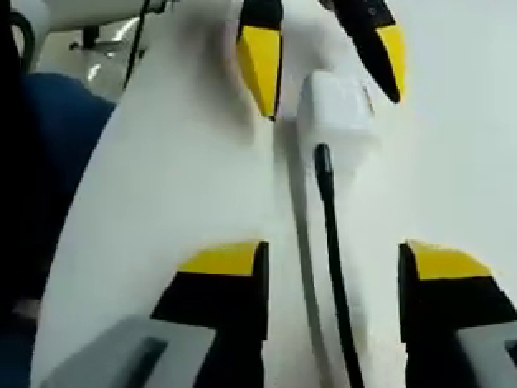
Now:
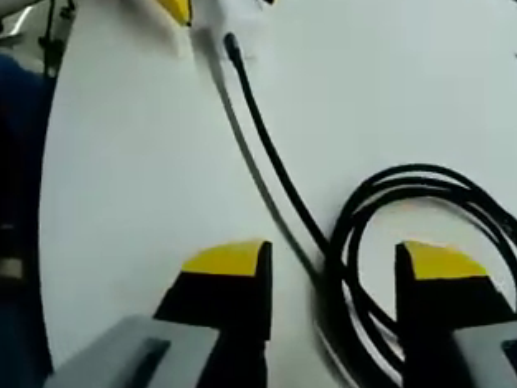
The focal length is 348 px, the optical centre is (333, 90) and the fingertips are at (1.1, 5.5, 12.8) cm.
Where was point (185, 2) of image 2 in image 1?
[272, 88]
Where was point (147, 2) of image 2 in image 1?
[233, 68]
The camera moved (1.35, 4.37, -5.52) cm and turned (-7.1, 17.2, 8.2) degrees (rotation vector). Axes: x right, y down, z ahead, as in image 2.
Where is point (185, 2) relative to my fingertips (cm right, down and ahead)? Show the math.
In image 1: (272, 88)
Lens distortion: too large to triangulate
Estimated depth ≈ 23.2 cm
Right of the camera ≈ -10.8 cm
Down from the camera ≈ -6.4 cm
Offset = (right, down, depth) - fingertips = (-10.8, -6.4, 23.2) - (1.1, 5.5, 12.8) = (-11.9, -11.9, 10.4) cm
Between the fingers? no
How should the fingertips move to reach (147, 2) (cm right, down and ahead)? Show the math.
In image 1: (233, 68)
Lens distortion: too large to triangulate
Estimated depth ≈ 27.2 cm
Right of the camera ≈ -16.6 cm
Down from the camera ≈ -7.9 cm
Offset = (right, down, depth) - fingertips = (-16.6, -7.9, 27.2) - (1.1, 5.5, 12.8) = (-17.7, -13.4, 14.4) cm
Between the fingers? no
